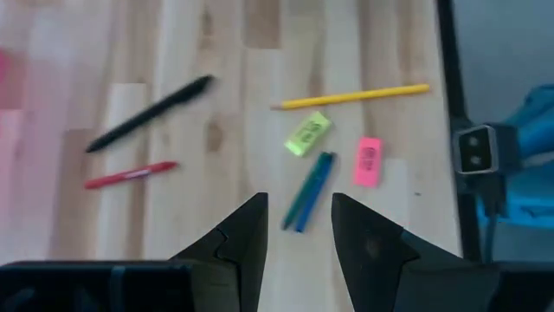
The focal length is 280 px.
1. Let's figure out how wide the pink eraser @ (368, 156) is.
Approx. 0.025 metres.
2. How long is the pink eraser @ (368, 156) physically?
Approx. 0.049 metres.
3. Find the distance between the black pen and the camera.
Approx. 0.287 metres.
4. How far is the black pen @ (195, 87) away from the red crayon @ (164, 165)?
Approx. 0.085 metres.
